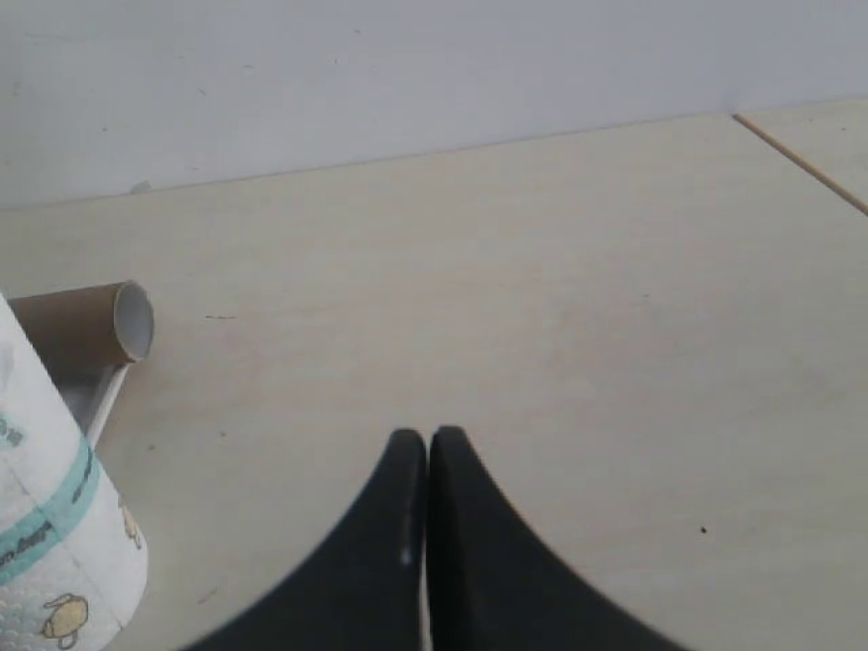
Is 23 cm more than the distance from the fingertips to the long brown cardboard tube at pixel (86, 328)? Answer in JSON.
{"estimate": false}
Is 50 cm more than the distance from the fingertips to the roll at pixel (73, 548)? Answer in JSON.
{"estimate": true}
